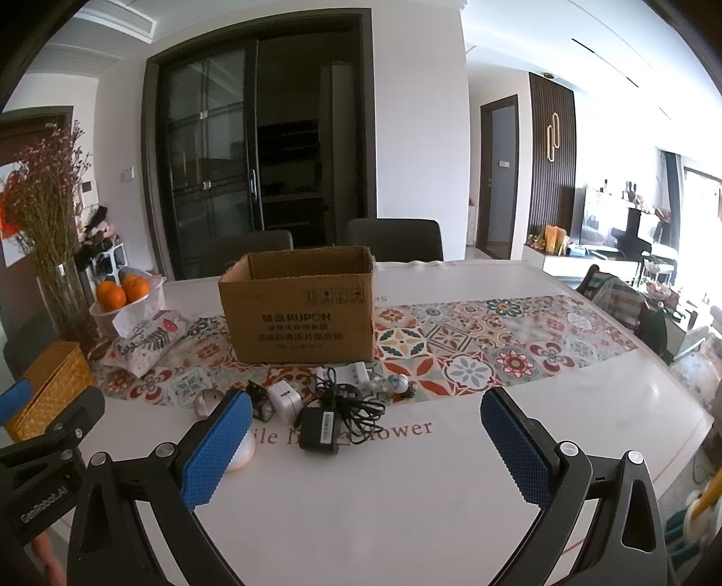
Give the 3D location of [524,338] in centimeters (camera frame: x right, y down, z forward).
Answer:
(31.4, 5.6, 48.4)

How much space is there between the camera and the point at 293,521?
21.5cm

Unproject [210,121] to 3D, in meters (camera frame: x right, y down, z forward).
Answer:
(-1.008, -1.230, 1.286)

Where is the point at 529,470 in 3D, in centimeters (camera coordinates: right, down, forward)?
(5.0, 4.9, 6.4)

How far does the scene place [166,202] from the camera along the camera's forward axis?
147.1cm

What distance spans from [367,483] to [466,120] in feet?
6.128

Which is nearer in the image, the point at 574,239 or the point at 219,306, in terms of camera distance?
the point at 219,306

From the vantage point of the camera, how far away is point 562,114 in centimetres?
181.6

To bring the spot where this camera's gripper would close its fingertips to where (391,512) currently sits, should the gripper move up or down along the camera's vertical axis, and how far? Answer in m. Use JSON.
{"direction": "down", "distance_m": 0.168}

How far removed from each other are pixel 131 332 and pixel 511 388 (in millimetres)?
684

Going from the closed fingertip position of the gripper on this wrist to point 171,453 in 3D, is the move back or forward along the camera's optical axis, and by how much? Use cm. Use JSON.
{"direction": "back", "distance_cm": 7.0}

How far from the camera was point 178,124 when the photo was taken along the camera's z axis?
124.0 centimetres

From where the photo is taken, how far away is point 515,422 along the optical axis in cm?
7.9

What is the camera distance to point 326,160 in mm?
1632

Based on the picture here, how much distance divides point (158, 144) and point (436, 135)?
1.859 m

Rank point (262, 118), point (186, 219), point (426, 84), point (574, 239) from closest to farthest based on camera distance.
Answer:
1. point (426, 84)
2. point (262, 118)
3. point (186, 219)
4. point (574, 239)

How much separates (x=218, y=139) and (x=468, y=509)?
2031mm

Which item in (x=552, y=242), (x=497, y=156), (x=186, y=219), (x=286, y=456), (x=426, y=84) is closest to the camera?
(x=286, y=456)

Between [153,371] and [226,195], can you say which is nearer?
[153,371]

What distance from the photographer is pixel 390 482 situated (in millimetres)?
258

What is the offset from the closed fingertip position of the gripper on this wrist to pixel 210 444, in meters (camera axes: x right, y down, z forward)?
(-0.050, 0.006, -0.058)

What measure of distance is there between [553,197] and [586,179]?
2.055 ft

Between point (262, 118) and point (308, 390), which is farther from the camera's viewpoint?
point (262, 118)

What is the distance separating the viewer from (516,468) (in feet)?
0.235

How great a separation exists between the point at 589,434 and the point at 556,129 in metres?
3.070

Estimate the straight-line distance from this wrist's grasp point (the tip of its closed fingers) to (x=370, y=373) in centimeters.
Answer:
30.0

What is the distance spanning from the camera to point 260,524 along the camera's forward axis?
20.6 cm
